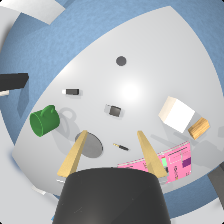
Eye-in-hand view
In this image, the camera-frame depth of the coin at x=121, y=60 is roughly 20.6 cm.
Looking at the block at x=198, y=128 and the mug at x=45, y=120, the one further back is the mug.
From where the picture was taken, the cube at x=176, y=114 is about 15.9 cm away.
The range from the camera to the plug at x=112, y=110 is 23.3 cm.
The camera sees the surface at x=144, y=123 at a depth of 23.2 cm.
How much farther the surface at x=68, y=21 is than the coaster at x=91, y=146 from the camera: 54.9 cm.
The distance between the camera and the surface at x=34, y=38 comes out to 100.9 cm.
